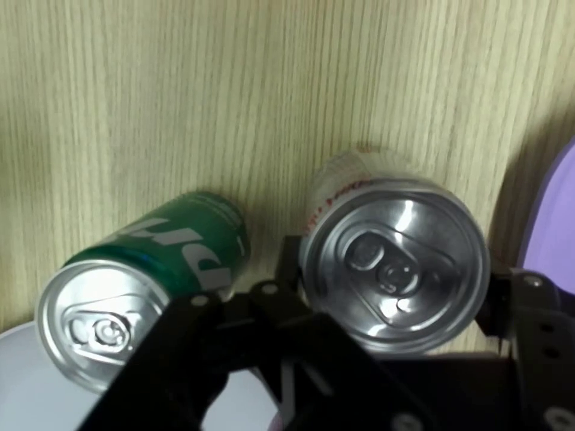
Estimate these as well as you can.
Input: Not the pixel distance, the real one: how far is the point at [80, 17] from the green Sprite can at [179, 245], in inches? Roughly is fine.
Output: Roughly 6 in in a straight line.
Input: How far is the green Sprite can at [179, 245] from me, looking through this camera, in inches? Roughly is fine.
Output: Approximately 7 in.
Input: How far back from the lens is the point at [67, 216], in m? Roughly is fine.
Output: 0.26 m, roughly.
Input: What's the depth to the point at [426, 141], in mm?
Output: 228 mm, roughly.
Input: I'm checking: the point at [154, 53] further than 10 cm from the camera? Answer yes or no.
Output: yes
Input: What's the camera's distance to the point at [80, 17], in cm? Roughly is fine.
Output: The camera is 23 cm from the point at [80, 17].
